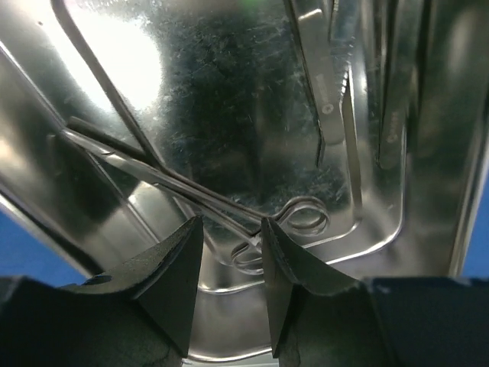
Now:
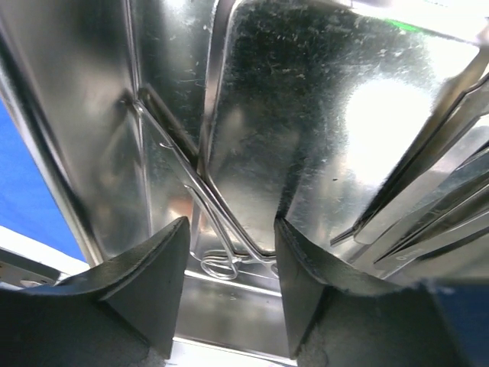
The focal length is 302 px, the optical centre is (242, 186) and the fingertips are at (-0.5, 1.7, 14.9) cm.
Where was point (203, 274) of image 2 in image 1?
[250, 279]
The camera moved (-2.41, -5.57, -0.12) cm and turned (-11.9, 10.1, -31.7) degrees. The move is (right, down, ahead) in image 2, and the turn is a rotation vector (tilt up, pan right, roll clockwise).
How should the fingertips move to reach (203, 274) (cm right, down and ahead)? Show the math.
In image 1: (250, 279)
Lens distortion: small
Corrected for the turn = (250, 279) rotated by (11.9, -10.1, 31.7) degrees = (167, 194)
Disparity in y = 194 - 274 = -80 px
Pixels from centre = 194 - 186 = 8 px
Depth = (focal length × move down - pixels from centre × move ahead) / disparity = (302 × (-5.57) - 8 × (-0.12)) / (-80) = (-1682.14 - (-0.96)) / (-80) = -1681.18 / (-80) = 21.0 cm
Right of the camera = (x - centre x) × depth / focal length = (203 - 242) × 21.0 / 302 = -2.7 cm
Down from the camera = (y - centre y) × depth / focal length = (274 - 186) × 21.0 / 302 = 6.1 cm
Offset = (right, down, depth) - fingertips = (-2.7, 6.1, 21.0) - (-0.5, 1.7, 14.9) = (-2.2, 4.4, 6.1) cm
Between the fingers? no
